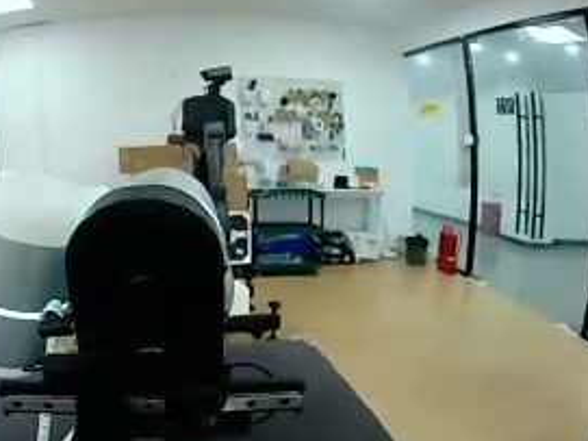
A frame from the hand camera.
Along the camera's viewing axis, point (x=111, y=33) is 3.83 m out.
The distance from point (x=168, y=150) to point (x=350, y=294) is 1.94 m.
The picture puts point (x=278, y=161) at a depth of 4.53 m.
Going straight from point (x=456, y=305) to point (x=11, y=77) covers 4.25 m.
The distance from point (x=111, y=33) to point (x=278, y=161) is 1.99 m.
Point (x=11, y=77) lies at roughly 3.55 m from the camera.
In this image, the depth of point (x=146, y=144) is roughly 4.06 m.
